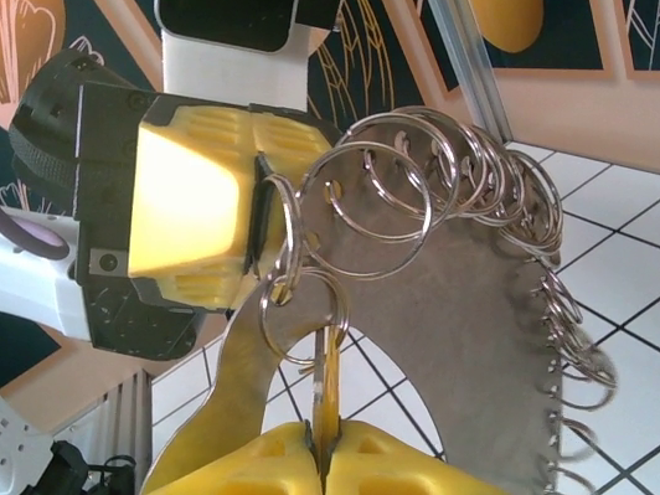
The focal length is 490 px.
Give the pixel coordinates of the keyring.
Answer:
(426, 202)

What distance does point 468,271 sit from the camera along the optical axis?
142 millimetres

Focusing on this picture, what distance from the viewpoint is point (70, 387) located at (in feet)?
2.532

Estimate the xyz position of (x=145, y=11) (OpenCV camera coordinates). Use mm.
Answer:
(-240, -306, 641)

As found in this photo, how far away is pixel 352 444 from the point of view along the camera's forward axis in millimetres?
80

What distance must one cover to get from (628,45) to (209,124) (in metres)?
0.594

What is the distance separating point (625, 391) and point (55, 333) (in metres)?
0.746

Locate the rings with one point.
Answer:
(371,211)

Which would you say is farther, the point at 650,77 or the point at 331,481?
the point at 650,77

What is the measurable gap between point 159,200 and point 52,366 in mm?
788

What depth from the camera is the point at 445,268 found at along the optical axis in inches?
5.44

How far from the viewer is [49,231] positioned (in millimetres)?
268

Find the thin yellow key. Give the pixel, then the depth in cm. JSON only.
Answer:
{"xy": [326, 371], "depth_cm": 8.7}

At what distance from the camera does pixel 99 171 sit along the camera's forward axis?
154 mm

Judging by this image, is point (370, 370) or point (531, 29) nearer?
point (370, 370)

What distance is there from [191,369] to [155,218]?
678 mm

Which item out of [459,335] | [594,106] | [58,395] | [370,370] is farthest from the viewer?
[58,395]

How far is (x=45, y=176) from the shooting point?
22.4cm

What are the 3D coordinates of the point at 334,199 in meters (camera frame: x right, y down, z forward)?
(0.001, -0.010, 0.108)

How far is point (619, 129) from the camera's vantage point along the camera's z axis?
627 millimetres
